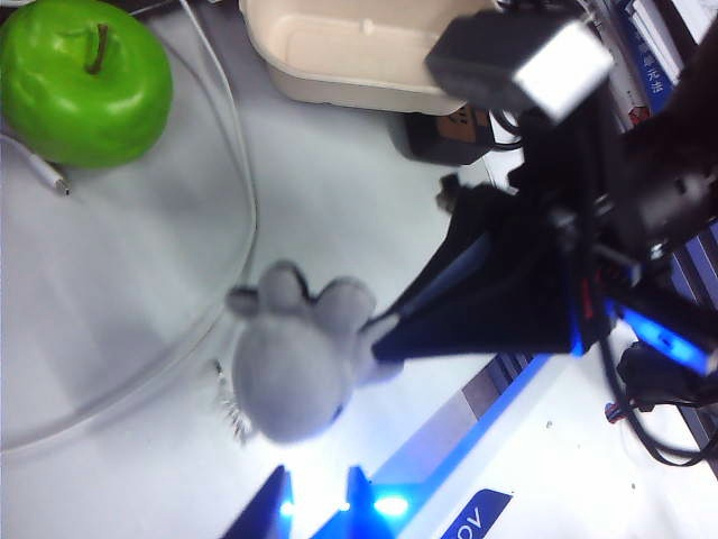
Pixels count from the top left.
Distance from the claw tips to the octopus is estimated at 10 centimetres.
